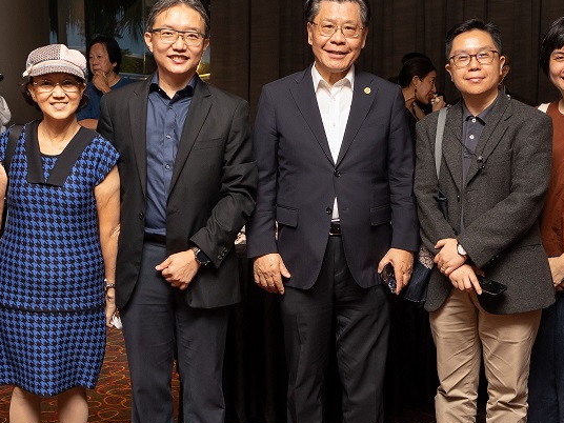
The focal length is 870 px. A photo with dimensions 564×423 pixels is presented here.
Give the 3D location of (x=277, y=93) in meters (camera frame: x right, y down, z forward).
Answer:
(-0.02, -0.38, 2.76)

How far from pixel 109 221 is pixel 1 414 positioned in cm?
155

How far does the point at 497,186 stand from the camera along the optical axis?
2.69 meters

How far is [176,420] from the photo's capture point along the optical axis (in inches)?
145

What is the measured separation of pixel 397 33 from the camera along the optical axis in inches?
313

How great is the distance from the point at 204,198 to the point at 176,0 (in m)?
0.61

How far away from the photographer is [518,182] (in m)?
2.66

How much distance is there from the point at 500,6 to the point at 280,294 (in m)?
6.02

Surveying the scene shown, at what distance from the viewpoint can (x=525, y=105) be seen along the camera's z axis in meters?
2.77

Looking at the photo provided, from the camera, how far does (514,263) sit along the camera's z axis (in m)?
2.70

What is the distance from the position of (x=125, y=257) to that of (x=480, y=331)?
1164 mm

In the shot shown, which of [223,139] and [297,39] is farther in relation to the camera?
[297,39]

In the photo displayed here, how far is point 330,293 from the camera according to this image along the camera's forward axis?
277cm

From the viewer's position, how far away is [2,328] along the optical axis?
2.68 m

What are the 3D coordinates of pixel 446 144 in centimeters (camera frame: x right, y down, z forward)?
(52, -21, 276)

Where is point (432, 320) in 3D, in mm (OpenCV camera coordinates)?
(498, 359, 2865)

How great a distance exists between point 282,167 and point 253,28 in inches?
208

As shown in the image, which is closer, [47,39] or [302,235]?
[302,235]

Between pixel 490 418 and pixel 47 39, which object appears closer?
pixel 490 418

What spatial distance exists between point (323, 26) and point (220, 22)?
5341 millimetres

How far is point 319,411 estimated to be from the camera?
2.87 meters
